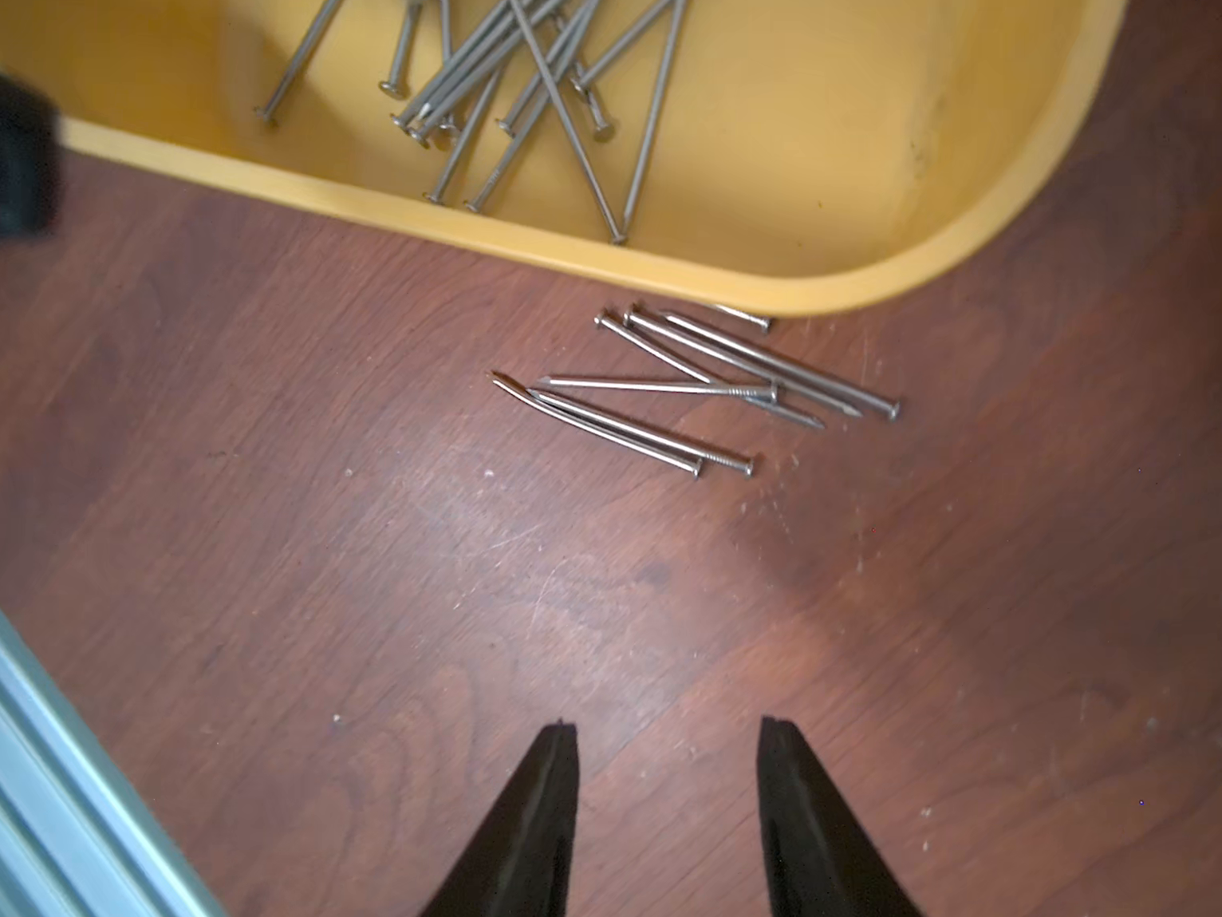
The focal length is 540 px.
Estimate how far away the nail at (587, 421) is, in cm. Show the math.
True span ≈ 7.2 cm
Edge pixels: (491, 380), (699, 470)
Span in the image = √((699 - 491)² + (470 - 380)²) = 227 px
Distance = focal length · true span / span in the image = 540 · 7.2 / 227 = 17.1 cm
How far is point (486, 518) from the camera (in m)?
0.178
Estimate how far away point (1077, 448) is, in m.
0.149
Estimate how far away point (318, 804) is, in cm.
19.7
